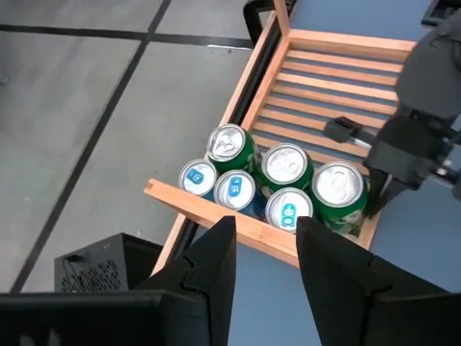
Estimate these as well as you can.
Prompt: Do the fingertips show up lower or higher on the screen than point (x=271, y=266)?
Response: higher

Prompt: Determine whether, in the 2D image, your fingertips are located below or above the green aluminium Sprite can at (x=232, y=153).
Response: below

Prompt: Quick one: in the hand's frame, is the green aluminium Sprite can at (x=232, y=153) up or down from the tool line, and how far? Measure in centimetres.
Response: down by 5.2 cm

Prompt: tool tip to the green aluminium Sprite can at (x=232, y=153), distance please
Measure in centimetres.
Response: approx. 29.0 cm

